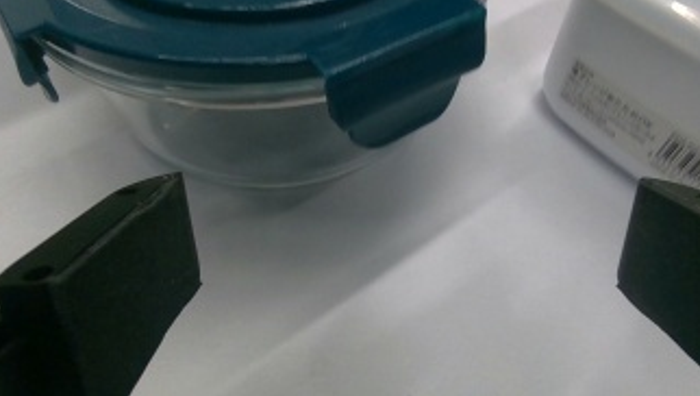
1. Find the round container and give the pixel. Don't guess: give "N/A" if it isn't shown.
x=242, y=44
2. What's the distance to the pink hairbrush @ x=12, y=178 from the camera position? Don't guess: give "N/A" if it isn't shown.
N/A
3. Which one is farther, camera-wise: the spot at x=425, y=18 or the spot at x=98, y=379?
the spot at x=425, y=18
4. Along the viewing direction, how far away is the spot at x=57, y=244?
7 centimeters
